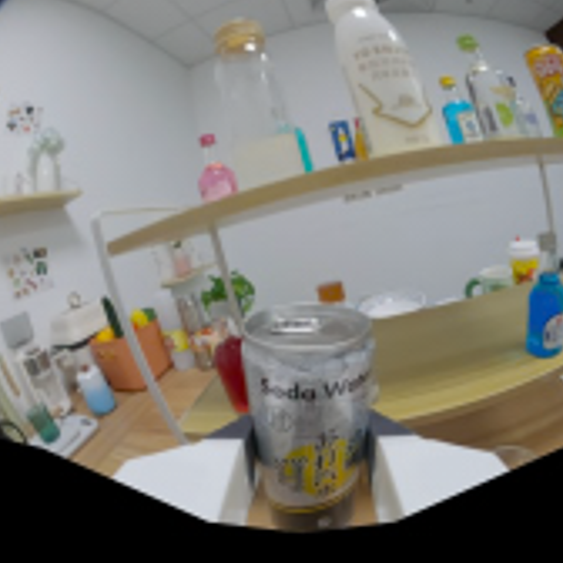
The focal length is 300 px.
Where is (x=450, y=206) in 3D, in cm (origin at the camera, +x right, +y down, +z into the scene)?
(115.8, -51.5, 172.8)

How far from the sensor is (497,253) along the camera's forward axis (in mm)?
1713

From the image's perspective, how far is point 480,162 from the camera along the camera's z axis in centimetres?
13.4

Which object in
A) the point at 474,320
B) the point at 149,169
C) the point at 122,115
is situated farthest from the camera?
the point at 149,169

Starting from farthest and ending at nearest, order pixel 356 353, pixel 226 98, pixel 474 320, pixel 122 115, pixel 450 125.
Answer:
pixel 122 115, pixel 474 320, pixel 450 125, pixel 226 98, pixel 356 353

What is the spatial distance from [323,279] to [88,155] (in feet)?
5.441

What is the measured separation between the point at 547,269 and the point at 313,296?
1958 mm

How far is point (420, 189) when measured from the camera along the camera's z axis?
1.752 metres

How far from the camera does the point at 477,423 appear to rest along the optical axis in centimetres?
28.9

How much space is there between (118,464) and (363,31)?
64.3cm

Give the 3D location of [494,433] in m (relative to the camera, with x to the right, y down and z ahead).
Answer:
(0.264, 0.199, 0.257)

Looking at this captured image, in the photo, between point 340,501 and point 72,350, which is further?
point 72,350

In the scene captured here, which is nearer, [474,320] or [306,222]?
[474,320]

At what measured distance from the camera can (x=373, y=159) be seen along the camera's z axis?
13.9 cm

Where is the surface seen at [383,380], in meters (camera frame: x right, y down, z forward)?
(0.086, 0.085, 0.229)

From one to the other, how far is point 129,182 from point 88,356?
916 mm

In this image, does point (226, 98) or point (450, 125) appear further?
point (450, 125)

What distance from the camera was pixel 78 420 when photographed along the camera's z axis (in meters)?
0.504

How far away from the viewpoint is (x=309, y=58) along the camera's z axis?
5.495ft

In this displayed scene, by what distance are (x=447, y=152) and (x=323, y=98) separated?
6.635 feet

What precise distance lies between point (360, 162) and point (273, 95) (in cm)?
8.1

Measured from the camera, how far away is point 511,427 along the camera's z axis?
0.249 meters

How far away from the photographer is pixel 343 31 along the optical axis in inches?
5.54
